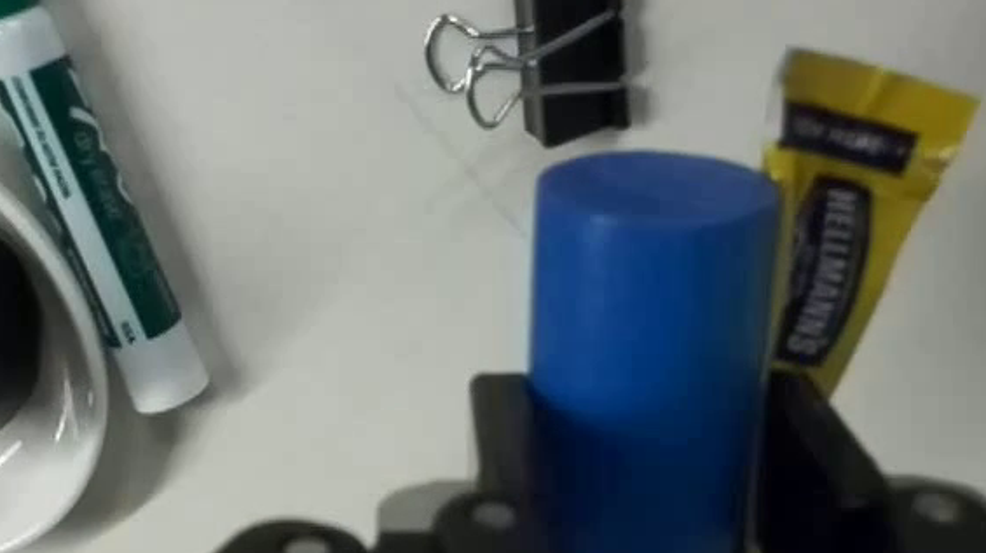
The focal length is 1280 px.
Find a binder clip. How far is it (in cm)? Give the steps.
Position in the image: (568, 37)
Endpoints: (424, 60), (623, 52)
Span in pixels = sqrt((623 - 424)^2 + (60 - 52)^2) = 199 px
Actual span ≈ 4.1 cm
Depth = focal length * actual span / span in pixels = 1280 * 4.1 / 199 = 26.4 cm
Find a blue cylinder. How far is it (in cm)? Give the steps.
Position in the image: (653, 220)
Endpoints: (532, 390), (758, 414)
Span in pixels = sqrt((758 - 532)^2 + (414 - 390)^2) = 227 px
Actual span ≈ 2.7 cm
Depth = focal length * actual span / span in pixels = 1280 * 2.7 / 227 = 15.2 cm
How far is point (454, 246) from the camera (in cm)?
27.8
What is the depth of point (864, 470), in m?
0.138
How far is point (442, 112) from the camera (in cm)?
26.6
